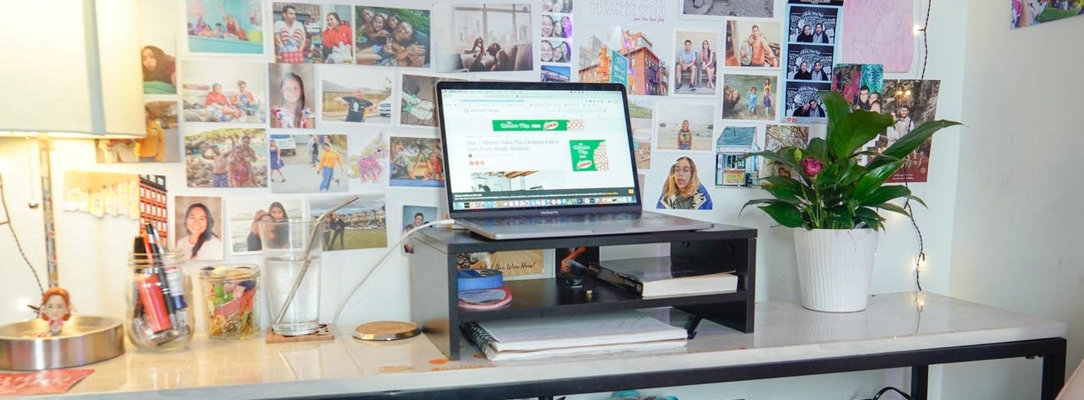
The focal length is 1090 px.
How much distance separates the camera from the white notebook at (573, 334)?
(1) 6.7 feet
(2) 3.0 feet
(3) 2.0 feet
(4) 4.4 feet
(4)
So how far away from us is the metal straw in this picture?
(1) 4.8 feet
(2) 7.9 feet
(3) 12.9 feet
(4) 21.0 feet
(1)
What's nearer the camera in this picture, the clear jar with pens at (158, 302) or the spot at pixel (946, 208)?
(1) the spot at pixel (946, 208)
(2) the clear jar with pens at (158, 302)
(2)
